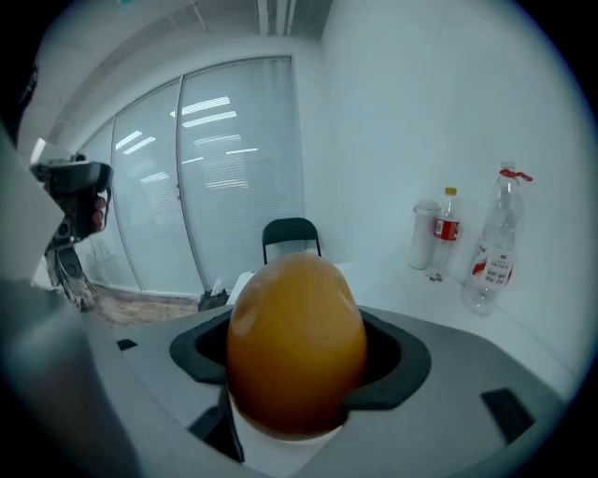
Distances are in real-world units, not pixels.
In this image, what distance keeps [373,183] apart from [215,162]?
122.5 cm

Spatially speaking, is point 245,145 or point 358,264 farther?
point 245,145

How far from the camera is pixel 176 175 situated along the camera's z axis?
1009 mm

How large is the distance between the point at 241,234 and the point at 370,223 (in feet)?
3.466

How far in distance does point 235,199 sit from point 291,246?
2.174ft

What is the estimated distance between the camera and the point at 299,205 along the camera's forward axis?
1.217m

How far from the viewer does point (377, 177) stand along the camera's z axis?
55.6 centimetres

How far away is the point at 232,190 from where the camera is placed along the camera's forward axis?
1126 millimetres

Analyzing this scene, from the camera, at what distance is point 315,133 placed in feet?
3.416

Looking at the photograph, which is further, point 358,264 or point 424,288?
point 358,264

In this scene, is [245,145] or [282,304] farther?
[245,145]

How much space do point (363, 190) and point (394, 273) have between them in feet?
1.559

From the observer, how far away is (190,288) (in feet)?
4.342

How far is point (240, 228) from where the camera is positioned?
122.3 cm

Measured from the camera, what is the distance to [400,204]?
1.461 ft

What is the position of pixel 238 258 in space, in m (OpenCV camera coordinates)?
(-0.575, 0.209, 1.302)

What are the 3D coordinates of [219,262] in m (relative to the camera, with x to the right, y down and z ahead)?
(-0.791, 0.263, 1.297)
